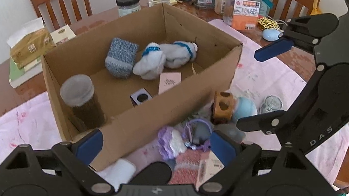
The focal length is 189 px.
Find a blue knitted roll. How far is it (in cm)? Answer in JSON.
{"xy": [121, 56], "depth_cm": 36.9}
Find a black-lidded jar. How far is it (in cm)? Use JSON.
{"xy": [128, 4], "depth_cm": 50.9}
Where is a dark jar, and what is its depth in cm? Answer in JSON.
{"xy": [81, 99], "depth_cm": 25.1}
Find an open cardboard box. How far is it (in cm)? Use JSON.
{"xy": [158, 120], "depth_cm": 25.7}
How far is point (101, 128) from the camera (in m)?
0.20
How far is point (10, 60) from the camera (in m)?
0.51
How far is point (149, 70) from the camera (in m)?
0.34
